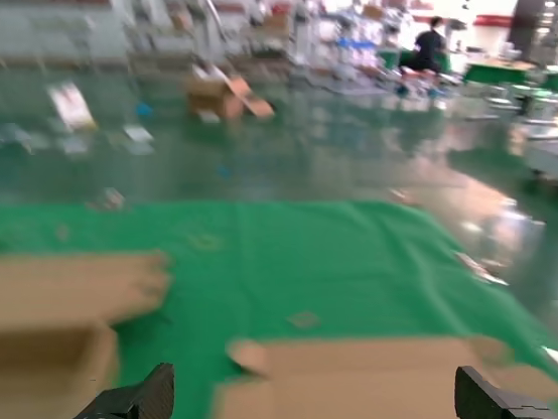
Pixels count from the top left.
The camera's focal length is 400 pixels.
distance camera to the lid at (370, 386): 0.39 metres
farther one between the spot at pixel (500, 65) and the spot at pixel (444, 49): the spot at pixel (444, 49)
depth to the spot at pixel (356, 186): 2.94 metres
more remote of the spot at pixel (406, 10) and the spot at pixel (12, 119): the spot at pixel (406, 10)
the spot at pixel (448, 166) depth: 3.52 metres
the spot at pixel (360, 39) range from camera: 6.25 metres
